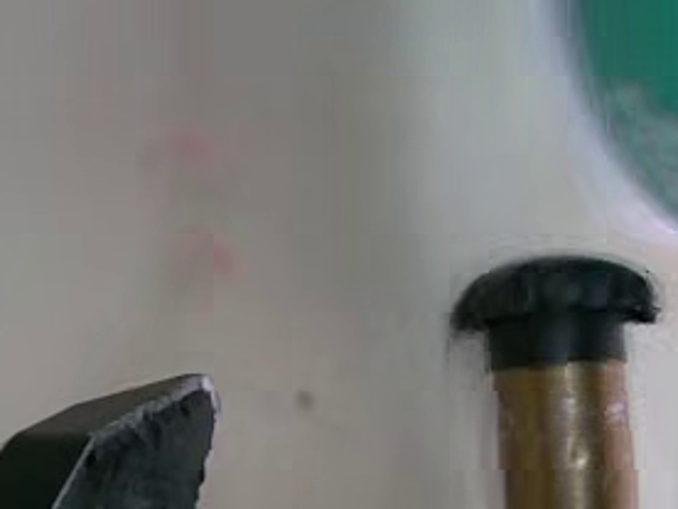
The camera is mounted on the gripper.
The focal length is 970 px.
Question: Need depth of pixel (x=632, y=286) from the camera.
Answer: Around 209 millimetres

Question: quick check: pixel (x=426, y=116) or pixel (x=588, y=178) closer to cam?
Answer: Pixel (x=426, y=116)

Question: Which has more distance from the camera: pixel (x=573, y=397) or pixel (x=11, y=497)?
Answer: Pixel (x=573, y=397)

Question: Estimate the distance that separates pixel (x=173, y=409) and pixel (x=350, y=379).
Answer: Around 97 millimetres

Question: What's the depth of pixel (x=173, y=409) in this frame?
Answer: Around 91 millimetres

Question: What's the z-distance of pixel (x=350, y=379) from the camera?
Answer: Around 186 millimetres

